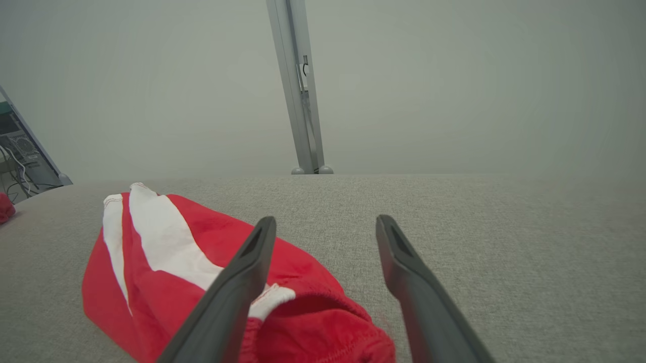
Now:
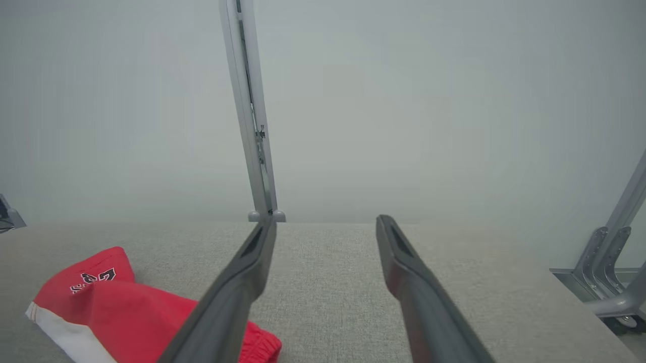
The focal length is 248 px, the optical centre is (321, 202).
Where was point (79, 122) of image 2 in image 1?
[110, 75]
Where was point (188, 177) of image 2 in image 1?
[225, 131]
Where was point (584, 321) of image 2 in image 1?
out of view
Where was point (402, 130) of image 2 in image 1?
[494, 51]
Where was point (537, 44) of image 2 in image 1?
out of view
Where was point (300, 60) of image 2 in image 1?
out of view
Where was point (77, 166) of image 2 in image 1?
[115, 125]
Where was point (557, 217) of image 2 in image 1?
out of view
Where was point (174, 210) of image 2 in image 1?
[213, 170]
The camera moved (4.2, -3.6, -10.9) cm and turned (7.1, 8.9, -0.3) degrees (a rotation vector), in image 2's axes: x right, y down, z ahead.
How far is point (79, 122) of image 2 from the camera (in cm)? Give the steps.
Same point in image 1: (110, 75)
Lens distortion: too large to triangulate
Depth ≈ 69.2 cm
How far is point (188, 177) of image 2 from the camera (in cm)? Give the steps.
Same point in image 1: (225, 131)
Lens distortion: small
Corrected for the turn = (225, 131) rotated by (-7.1, -8.9, 0.3) degrees = (181, 159)
Parallax in y = 159 - 177 = -18 px
Pixels from centre = 159 - 202 = -43 px
Depth = (focal length × move down - pixels from centre × move ahead) / parallax = (248 × (-3.6) - (-43) × (-10.9)) / (-18) = (-892.8 - 468.7) / (-18) = -1361.5 / (-18) = 75.6 cm
